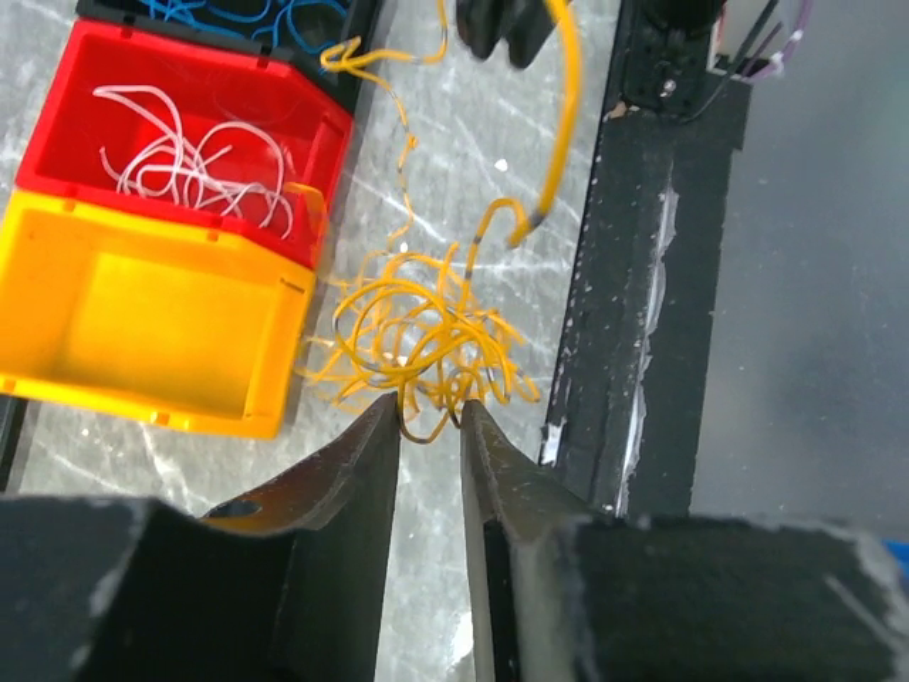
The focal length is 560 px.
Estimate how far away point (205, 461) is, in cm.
39.3
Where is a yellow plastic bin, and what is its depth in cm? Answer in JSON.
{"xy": [159, 323], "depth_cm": 40.4}
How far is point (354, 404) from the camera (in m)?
0.411
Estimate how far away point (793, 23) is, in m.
0.499
